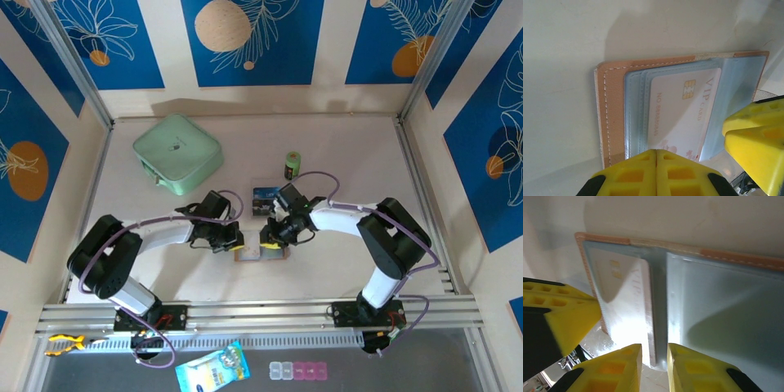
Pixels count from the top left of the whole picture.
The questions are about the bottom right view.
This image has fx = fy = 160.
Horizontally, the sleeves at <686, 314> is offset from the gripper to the right.
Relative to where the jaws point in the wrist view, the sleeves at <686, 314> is 2.3 cm up.
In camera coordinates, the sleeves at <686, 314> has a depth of 8.7 cm.
